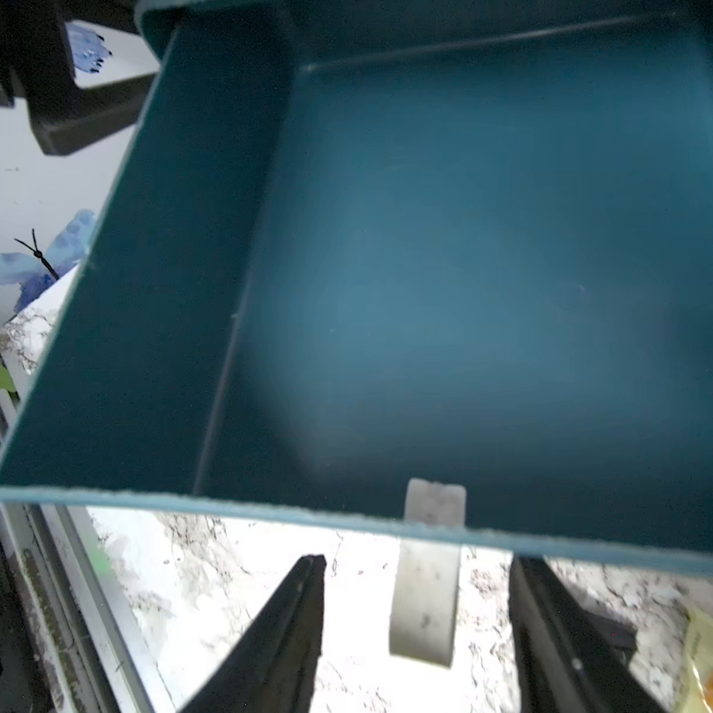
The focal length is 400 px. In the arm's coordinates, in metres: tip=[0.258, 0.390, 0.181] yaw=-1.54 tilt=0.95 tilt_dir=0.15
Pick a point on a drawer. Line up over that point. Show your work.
Drawer: at (482, 277)
Where the gripper would land: (409, 582)
Error right in the image ≈ 0.025 m
Error up in the image ≈ 0.087 m
Image right, in the arm's axes = (cos(yaw), sin(yaw)) = (cos(-1.54), sin(-1.54)) = (0.031, -1.000)
Image up, in the arm's axes = (-sin(yaw), cos(yaw)) = (1.000, 0.031)
Move = error right × image right + error up × image up = 0.025 × (0.031, -1.000) + 0.087 × (1.000, 0.031) = (0.088, -0.022) m
New position = tip + move = (0.258, 0.390) + (0.088, -0.022) = (0.346, 0.368) m
Distance to move = √(0.088² + (-0.022)²) = 0.091 m
Lined up before moving (within 0.02 m)? 0.091 ≥ 0.02, so no
